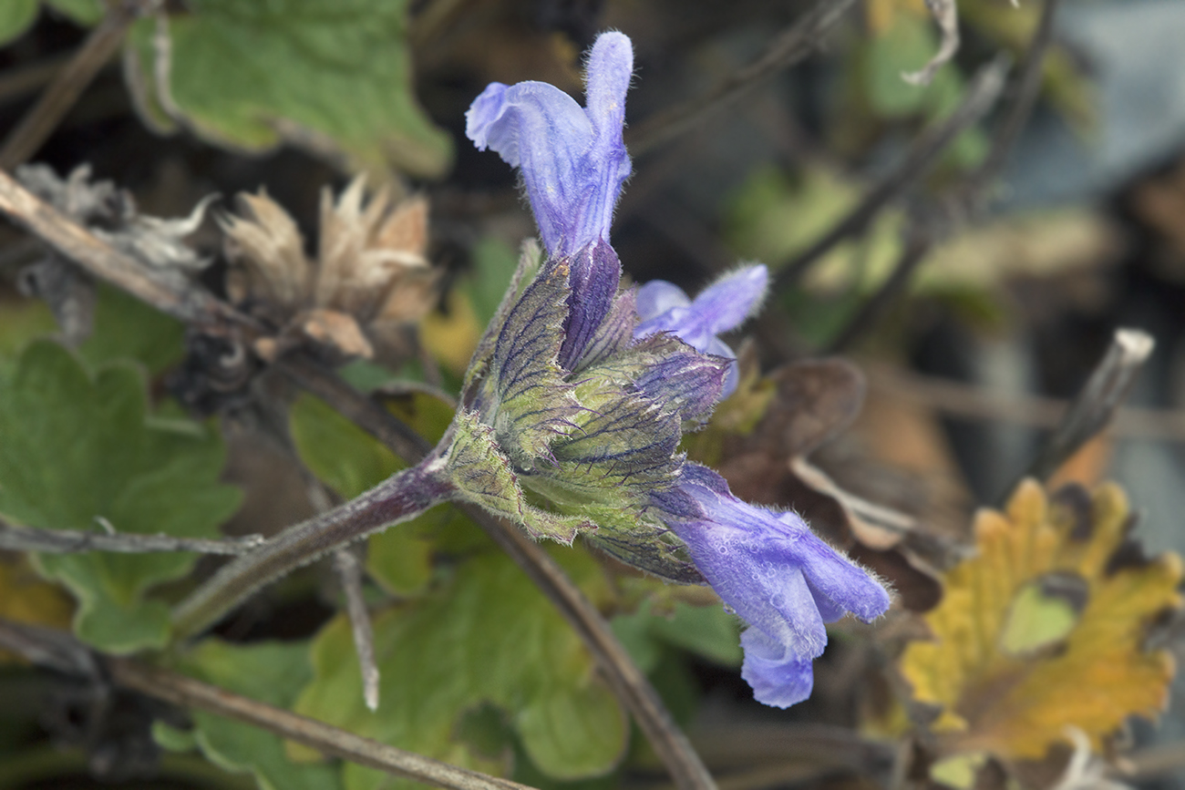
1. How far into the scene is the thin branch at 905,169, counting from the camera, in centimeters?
15.0 cm.
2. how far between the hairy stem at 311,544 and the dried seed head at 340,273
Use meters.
0.024 m.
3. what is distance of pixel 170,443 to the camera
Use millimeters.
123 mm.
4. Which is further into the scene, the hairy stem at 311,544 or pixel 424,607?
Pixel 424,607.
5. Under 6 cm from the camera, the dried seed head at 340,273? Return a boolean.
False
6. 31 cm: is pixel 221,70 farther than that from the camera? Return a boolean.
False
